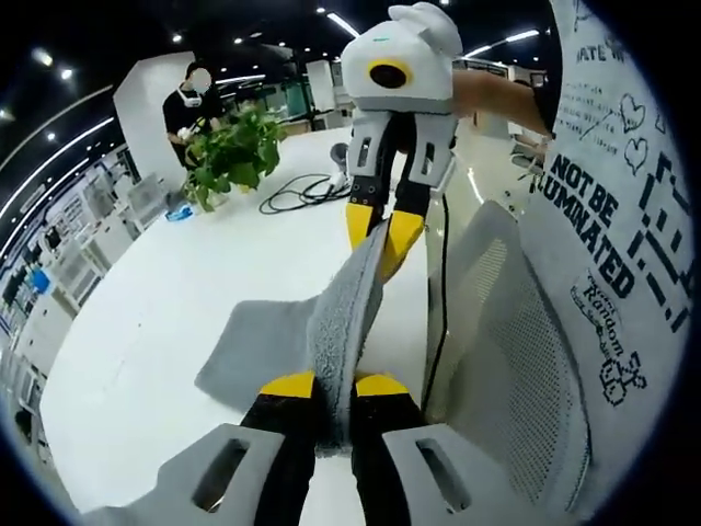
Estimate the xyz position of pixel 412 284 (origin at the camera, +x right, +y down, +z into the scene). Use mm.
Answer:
(113, 29, 371)

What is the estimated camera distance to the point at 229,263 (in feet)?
1.603

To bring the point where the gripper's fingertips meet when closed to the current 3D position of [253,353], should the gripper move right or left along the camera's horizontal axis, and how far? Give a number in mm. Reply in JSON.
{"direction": "left", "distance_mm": 131}

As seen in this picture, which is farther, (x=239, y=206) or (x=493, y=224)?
(x=239, y=206)

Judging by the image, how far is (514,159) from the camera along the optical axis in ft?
5.198

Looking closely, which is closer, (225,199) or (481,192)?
(225,199)

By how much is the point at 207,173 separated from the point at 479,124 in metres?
5.713

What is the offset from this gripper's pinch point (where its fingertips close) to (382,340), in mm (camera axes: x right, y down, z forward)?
(56, 51, 183)

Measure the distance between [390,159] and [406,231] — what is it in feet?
0.226

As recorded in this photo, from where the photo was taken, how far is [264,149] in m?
0.593

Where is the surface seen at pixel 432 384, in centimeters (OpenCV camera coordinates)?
(11.0, 14.6, 24.8)

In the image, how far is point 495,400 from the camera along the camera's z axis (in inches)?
6.40

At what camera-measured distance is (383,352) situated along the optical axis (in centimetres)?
29.3

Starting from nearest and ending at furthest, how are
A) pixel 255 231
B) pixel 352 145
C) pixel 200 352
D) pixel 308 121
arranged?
pixel 352 145, pixel 200 352, pixel 255 231, pixel 308 121

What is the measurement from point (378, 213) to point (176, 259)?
2.107ft

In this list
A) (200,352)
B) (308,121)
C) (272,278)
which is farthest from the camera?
(308,121)

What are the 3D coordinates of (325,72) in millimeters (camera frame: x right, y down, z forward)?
(-488, -5247, 4659)

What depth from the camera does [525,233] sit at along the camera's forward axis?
7.24 inches

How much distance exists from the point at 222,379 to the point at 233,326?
0.098 m

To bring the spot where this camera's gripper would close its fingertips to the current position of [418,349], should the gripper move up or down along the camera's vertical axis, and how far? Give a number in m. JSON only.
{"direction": "down", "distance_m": 0.060}

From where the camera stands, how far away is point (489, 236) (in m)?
0.252

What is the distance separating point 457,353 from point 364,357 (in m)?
0.122

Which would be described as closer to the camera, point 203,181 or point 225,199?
point 203,181

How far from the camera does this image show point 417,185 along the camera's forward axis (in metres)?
0.148

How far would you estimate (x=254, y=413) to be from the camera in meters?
0.064

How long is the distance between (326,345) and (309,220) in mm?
481

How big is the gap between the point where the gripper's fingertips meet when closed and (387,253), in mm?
75
